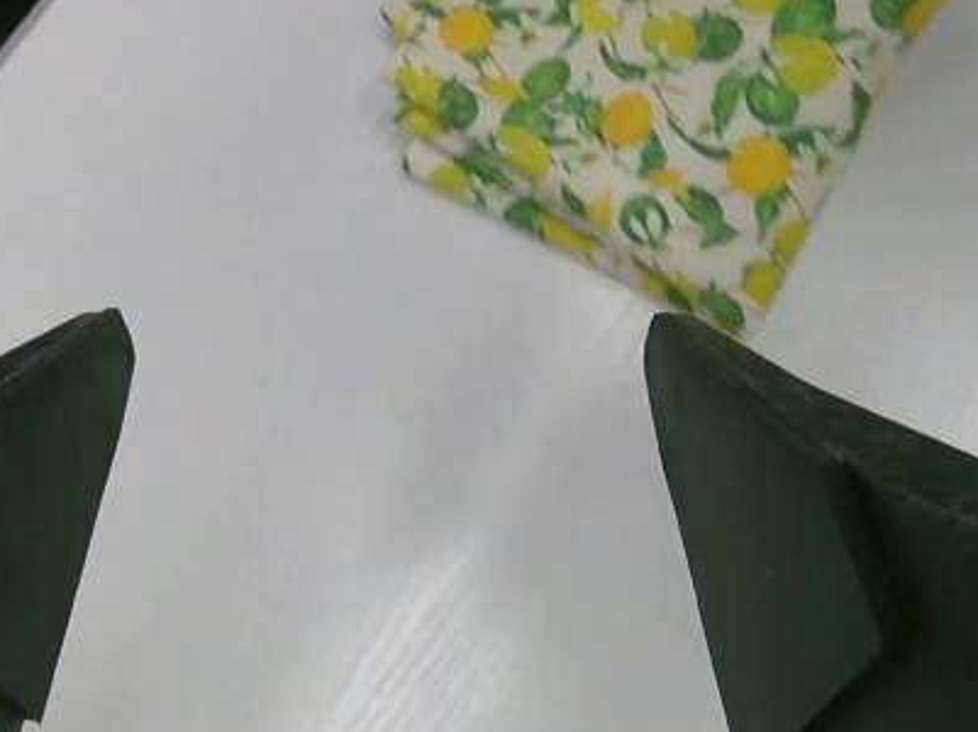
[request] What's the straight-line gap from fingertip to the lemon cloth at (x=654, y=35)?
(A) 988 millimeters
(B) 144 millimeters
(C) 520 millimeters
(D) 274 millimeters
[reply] (D)
